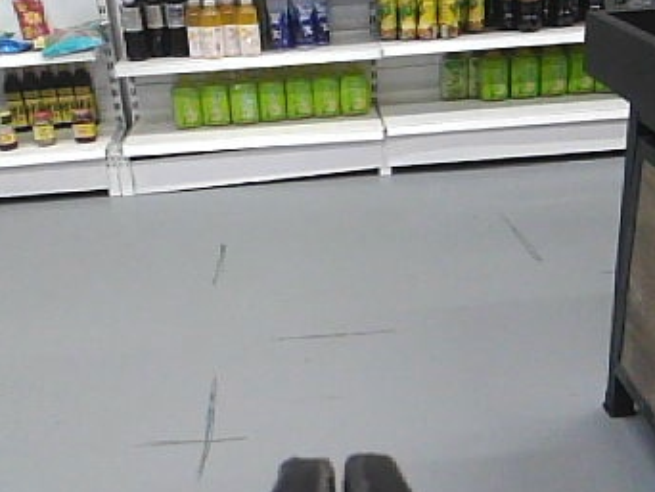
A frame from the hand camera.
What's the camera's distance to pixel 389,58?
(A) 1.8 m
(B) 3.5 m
(B)

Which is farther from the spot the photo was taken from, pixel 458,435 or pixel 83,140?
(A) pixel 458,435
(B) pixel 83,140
(B)

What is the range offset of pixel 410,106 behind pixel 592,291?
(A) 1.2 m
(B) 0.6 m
(A)

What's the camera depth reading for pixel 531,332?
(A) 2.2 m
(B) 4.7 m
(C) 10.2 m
(A)

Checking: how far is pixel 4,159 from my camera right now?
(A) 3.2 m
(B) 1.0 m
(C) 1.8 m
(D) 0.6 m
(A)

